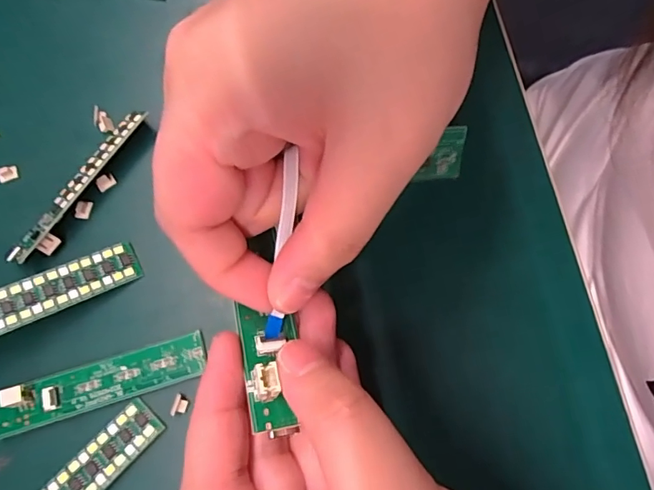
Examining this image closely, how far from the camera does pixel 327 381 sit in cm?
12.2

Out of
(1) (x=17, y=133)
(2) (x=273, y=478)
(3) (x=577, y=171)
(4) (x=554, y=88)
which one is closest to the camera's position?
(2) (x=273, y=478)

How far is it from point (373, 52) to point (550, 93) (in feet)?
1.04

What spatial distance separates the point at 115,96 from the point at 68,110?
2.4 centimetres

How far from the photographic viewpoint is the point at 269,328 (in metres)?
0.14

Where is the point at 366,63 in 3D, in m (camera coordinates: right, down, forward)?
(0.009, -0.040, 0.105)

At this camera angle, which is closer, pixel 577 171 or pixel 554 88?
pixel 577 171

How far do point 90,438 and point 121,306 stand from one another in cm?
5.1

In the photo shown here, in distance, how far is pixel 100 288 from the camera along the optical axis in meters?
0.20

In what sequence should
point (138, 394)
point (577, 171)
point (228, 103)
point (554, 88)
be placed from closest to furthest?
point (228, 103)
point (138, 394)
point (577, 171)
point (554, 88)

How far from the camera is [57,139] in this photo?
22.9cm

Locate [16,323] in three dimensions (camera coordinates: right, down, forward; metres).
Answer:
(-0.119, 0.030, 0.185)

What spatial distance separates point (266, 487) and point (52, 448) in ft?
0.34

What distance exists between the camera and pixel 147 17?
0.809 feet

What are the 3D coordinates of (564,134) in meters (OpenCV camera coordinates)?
(0.165, -0.077, 0.334)

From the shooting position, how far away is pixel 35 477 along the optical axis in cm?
17.7

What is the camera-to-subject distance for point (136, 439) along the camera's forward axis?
181mm

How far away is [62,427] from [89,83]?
159 millimetres

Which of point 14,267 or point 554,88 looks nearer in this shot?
point 14,267

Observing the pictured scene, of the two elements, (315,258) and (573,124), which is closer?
(315,258)

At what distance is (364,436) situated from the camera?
11.0 cm

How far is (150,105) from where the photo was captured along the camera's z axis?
0.747 feet

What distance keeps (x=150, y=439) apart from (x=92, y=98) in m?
0.16
